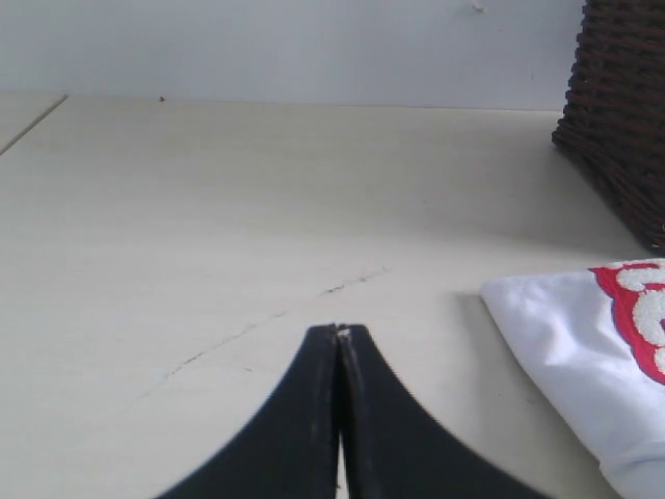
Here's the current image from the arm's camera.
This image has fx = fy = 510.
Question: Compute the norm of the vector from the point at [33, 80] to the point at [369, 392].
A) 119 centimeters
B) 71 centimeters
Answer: B) 71 centimeters

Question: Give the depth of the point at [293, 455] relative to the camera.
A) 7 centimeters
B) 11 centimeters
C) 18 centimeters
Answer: A) 7 centimeters

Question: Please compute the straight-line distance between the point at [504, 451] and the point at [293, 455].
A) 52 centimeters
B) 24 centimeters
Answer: B) 24 centimeters

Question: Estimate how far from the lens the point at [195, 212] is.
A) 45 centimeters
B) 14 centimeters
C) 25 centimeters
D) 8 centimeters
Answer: A) 45 centimeters

